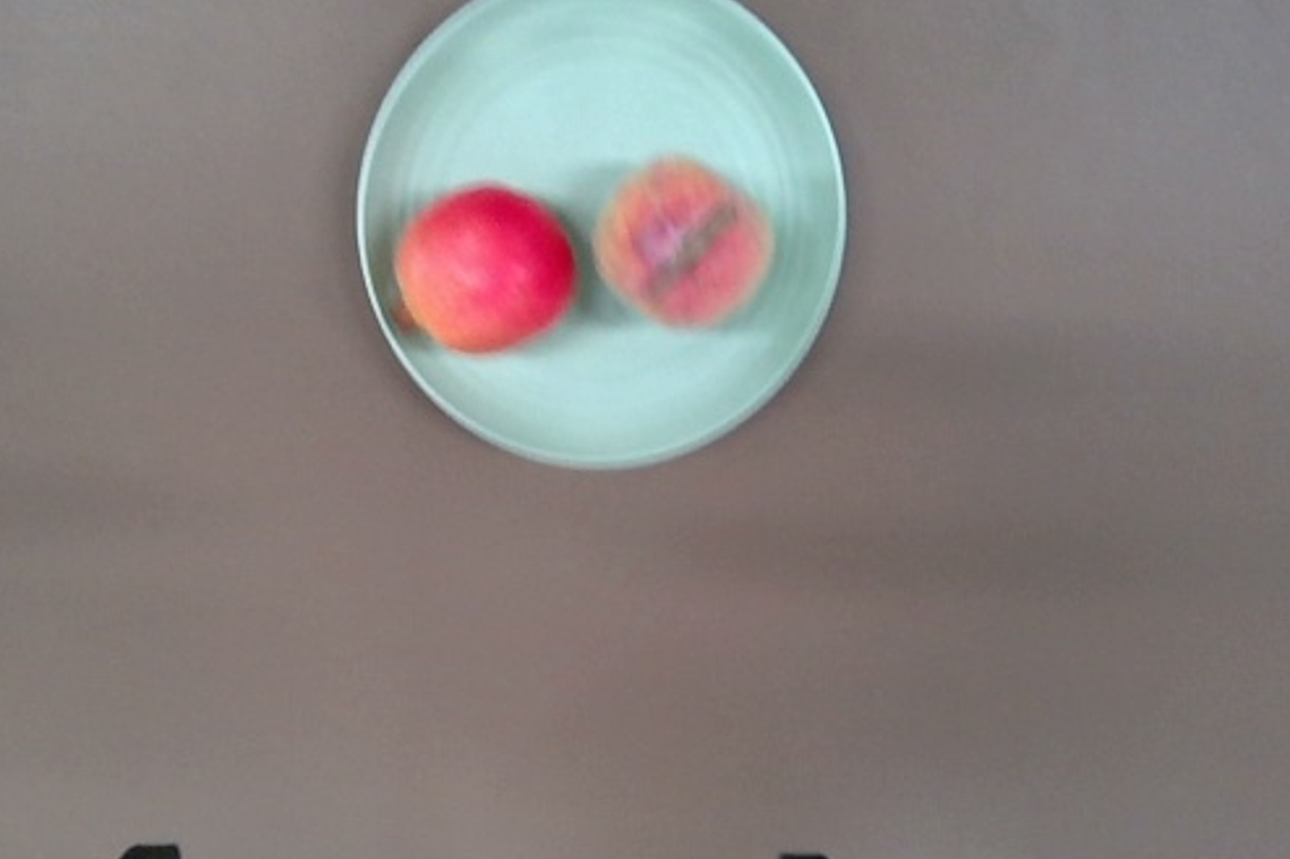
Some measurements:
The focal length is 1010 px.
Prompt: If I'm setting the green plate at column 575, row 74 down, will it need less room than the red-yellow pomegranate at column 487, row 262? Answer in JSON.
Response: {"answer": "no"}

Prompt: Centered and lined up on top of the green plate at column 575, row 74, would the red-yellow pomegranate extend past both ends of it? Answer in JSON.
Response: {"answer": "no"}

